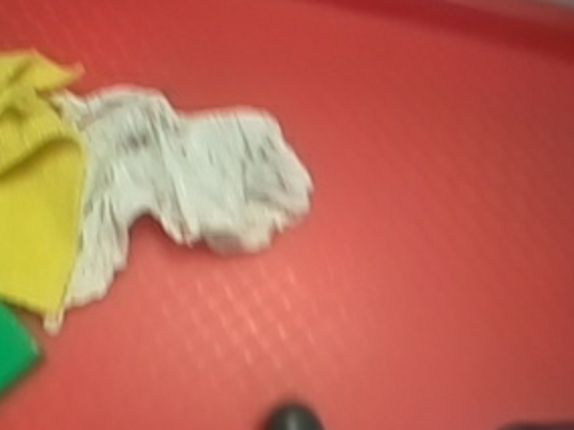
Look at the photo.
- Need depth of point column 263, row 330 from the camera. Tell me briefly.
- It's roughly 10.3 in from the lens.
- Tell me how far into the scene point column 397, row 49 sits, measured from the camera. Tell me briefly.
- 12.5 in from the camera.
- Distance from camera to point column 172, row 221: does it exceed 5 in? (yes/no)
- Yes.
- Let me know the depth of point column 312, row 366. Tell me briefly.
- Around 10.3 in.
